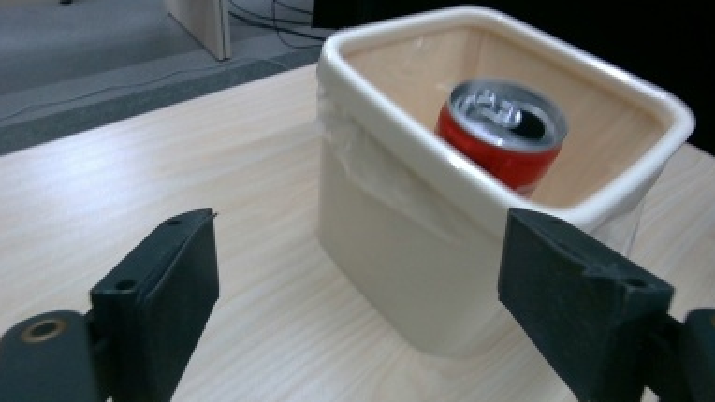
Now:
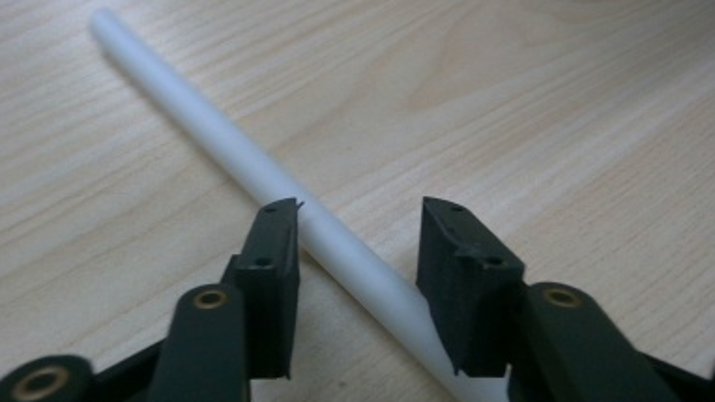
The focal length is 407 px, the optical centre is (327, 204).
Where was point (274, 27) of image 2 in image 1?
[261, 391]
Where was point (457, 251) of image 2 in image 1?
on the gripper
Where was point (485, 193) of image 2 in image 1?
out of view
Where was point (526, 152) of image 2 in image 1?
out of view
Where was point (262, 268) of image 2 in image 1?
on the gripper
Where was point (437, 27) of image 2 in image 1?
[367, 387]
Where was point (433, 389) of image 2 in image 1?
out of view
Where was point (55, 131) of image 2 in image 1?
out of view
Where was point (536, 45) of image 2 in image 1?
out of view
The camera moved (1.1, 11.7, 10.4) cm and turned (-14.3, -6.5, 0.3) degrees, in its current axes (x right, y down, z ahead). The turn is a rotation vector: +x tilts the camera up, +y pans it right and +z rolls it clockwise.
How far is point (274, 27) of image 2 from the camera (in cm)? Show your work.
Match in image 1: (261, 391)
Lens distortion: small
Corrected for the turn = (261, 391) rotated by (14.3, 6.5, -0.3) degrees = (312, 277)
Shift in y = 277 - 27 = 250 px
Pixels from centre = 277 - 204 = 73 px
Depth = (focal length * move down - pixels from centre * move ahead) / shift = (407 * 11.7 - 73 * 10.4) / 250 = (4761.9 - 759.2) / 250 = 4002.7 / 250 = 16.0 cm
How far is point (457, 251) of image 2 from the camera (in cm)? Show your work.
Match in image 1: it moves with the camera, so can't triangulate
Depth by eye: about 7.4 cm
